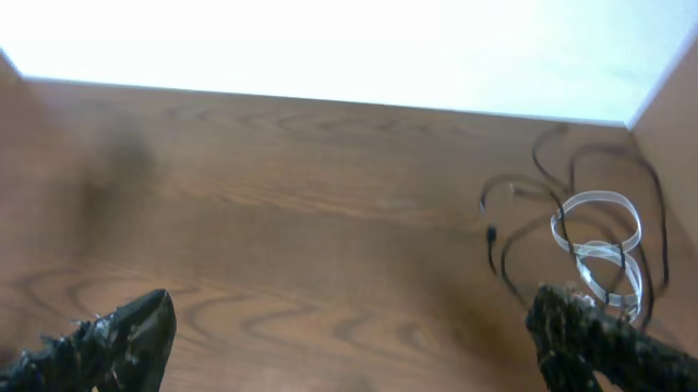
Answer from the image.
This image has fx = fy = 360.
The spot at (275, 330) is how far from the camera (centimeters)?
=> 53.1
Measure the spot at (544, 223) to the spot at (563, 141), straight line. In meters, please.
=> 0.249
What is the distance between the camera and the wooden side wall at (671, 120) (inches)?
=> 27.0
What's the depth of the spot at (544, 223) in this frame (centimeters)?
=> 63.4
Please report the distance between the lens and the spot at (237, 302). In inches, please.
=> 22.1
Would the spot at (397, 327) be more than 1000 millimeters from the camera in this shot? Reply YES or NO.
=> NO.
